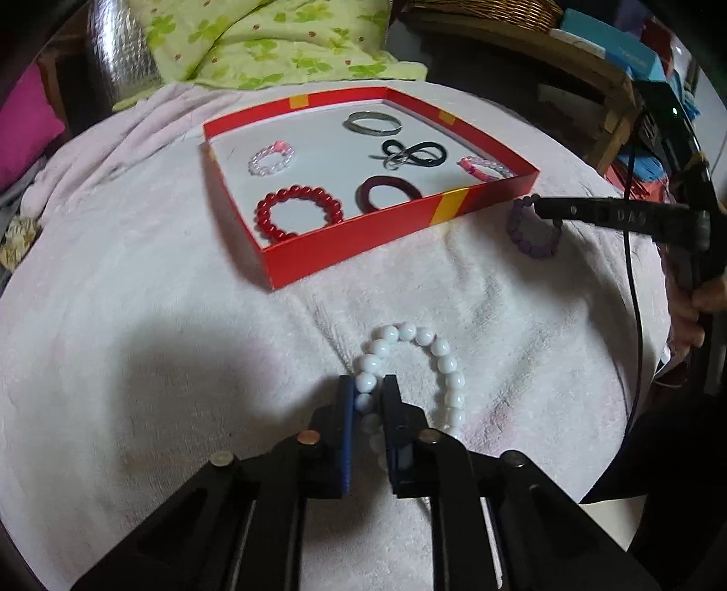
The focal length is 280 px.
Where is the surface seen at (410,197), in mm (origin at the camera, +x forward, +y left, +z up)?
(197, -36, 87)

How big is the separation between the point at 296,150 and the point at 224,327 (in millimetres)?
187

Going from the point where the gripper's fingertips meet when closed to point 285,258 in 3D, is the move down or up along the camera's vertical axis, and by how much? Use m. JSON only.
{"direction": "up", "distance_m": 0.062}

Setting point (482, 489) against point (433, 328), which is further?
point (433, 328)

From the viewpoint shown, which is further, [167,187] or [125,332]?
[167,187]

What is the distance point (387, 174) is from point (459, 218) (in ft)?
0.236

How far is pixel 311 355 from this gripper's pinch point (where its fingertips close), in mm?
29

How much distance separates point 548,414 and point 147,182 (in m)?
0.417

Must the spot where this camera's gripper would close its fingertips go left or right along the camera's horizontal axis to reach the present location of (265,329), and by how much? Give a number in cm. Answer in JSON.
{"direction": "left", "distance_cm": 5.1}

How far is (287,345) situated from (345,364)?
30mm

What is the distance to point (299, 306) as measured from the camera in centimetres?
14.6

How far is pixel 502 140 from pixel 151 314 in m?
0.471

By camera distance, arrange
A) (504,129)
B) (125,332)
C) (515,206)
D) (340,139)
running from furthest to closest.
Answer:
(504,129) > (340,139) > (515,206) > (125,332)

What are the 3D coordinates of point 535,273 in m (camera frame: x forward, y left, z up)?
(0.171, -0.124, 0.028)

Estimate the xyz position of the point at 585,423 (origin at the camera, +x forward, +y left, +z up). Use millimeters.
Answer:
(121, -137, -68)

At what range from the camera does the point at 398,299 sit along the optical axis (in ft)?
0.500

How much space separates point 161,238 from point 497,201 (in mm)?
279

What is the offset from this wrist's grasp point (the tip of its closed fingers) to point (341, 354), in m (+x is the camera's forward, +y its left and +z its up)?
(0.003, 0.011, 0.014)

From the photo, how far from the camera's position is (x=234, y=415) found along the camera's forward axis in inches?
4.48

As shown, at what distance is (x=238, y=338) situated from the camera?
0.134 meters

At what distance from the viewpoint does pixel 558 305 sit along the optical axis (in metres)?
0.159

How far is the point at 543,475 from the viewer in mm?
56

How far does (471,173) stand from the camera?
229 millimetres

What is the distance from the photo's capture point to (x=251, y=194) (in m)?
0.191

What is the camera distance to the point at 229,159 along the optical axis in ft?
0.732

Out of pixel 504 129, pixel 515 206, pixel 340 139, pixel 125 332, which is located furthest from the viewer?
pixel 504 129

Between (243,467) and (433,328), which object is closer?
(243,467)
